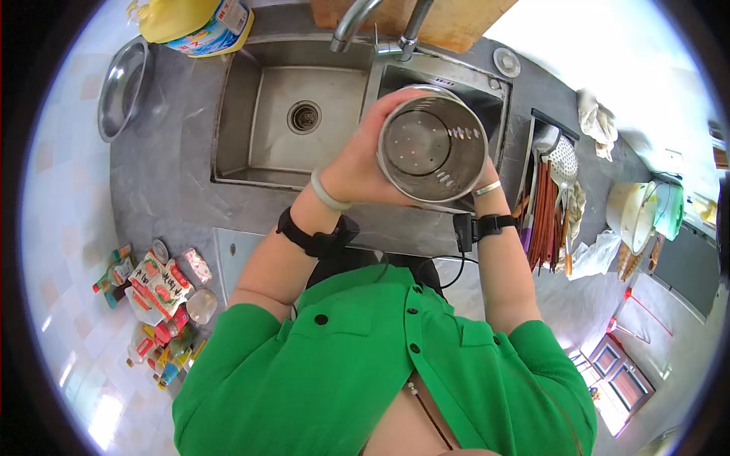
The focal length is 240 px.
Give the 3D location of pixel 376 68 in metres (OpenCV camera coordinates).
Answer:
(-0.007, -0.362, 0.432)

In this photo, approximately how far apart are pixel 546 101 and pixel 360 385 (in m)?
0.750

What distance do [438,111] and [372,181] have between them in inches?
6.66

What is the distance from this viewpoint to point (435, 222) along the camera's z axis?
549 millimetres

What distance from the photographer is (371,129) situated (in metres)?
0.198

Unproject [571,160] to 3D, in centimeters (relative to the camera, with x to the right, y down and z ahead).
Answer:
(49.0, -18.0, 42.6)

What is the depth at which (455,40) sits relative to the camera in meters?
0.369

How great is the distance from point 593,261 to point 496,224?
2.518ft

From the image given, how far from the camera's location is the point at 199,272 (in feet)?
1.775

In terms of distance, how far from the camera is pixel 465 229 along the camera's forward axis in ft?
1.278

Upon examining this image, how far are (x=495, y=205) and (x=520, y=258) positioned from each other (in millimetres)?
104

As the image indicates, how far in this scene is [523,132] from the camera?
0.484m

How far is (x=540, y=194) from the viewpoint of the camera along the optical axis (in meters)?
0.461

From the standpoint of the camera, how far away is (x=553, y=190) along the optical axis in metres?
0.458

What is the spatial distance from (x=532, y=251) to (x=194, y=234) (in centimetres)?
92.2

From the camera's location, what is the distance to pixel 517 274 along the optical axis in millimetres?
317

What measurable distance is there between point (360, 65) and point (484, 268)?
67.1 centimetres

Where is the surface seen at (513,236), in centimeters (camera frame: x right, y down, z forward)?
(22.6, 1.0, 35.0)
